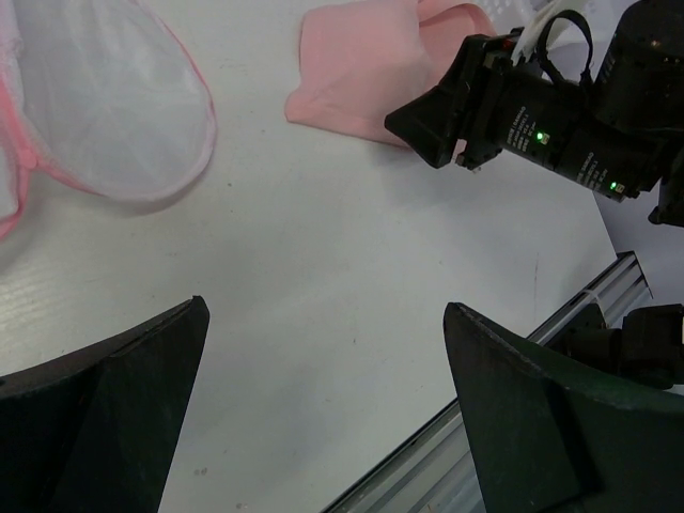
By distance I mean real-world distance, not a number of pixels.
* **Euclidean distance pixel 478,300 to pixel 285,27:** 36.5 centimeters.
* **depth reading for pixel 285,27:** 41.7 centimeters.
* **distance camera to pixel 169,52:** 34.4 centimeters.
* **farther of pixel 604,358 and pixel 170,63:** Pixel 604,358.
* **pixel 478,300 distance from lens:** 49.4 centimeters.
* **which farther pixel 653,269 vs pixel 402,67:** Pixel 653,269.
